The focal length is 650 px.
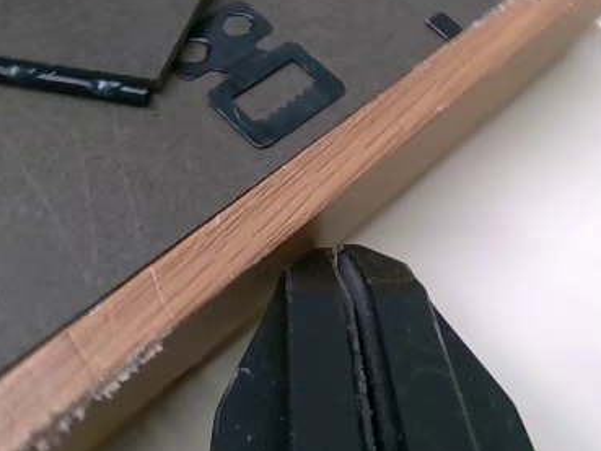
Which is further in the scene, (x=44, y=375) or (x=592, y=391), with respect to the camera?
(x=592, y=391)

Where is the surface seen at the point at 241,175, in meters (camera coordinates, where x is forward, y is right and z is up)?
(0.094, -0.009, 0.007)

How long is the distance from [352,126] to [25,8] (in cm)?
6.1

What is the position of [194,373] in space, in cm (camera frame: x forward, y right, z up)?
(9.7, -1.6, -2.2)

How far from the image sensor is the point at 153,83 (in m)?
0.102

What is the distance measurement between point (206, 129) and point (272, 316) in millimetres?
35

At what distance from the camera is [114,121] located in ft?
0.327

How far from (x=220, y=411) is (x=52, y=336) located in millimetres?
28

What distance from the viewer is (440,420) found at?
0.061 metres

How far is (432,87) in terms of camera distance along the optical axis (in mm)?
105

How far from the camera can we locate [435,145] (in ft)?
0.364

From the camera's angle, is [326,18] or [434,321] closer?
[434,321]

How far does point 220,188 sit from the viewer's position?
0.093m

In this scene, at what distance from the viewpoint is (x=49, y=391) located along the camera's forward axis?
7.5cm

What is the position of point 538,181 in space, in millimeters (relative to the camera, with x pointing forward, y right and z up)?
(129, 47, 9)

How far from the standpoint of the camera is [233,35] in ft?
0.360

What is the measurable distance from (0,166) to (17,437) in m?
0.042

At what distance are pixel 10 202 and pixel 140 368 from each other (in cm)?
3.3

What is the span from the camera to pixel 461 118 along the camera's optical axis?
112mm

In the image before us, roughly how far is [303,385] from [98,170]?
0.163 feet
